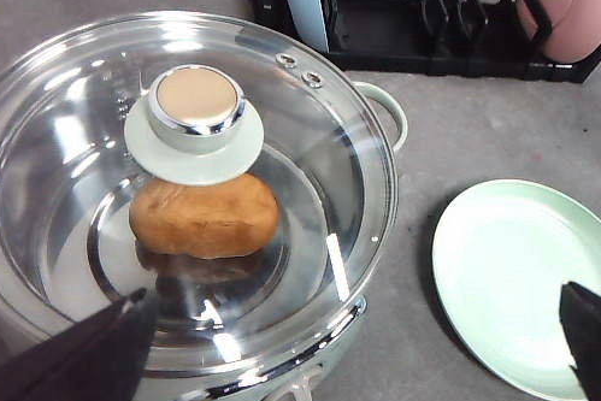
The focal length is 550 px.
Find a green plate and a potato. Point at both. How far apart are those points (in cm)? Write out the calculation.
Green plate: pixel (512, 240), depth: about 52.1 cm
Potato: pixel (225, 219), depth: about 34.9 cm
Offset across the image: about 23.2 cm
Depth offset = 52.1 - 34.9 = 17.2 cm
Total distance = sqrt(offset across the image^2 + depth offset^2) = sqrt(23.2^2 + 17.2^2) = 28.9 cm
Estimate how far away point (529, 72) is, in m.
0.663
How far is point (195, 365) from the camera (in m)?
0.261
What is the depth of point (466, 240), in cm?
50.7
